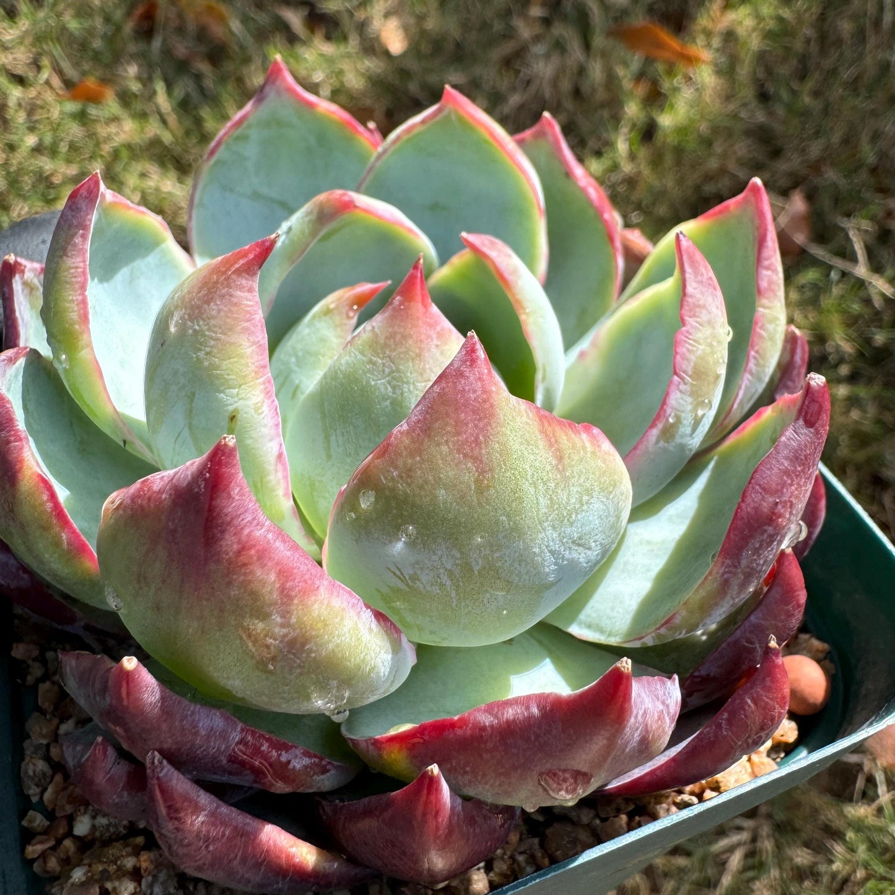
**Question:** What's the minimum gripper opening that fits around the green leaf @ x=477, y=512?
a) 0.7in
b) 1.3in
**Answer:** b) 1.3in

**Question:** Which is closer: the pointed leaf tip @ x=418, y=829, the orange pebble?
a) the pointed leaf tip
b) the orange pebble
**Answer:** a) the pointed leaf tip

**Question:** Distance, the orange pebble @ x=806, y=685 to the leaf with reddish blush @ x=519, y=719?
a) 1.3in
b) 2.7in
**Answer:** b) 2.7in

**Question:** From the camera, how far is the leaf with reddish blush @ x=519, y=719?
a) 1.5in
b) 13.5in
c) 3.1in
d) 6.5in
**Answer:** d) 6.5in

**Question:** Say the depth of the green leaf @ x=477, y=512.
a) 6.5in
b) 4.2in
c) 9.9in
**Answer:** a) 6.5in

